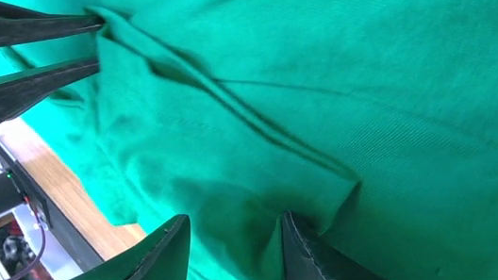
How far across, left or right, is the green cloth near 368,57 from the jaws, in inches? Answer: 1.4 inches right.
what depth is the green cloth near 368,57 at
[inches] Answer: 3.8 inches.
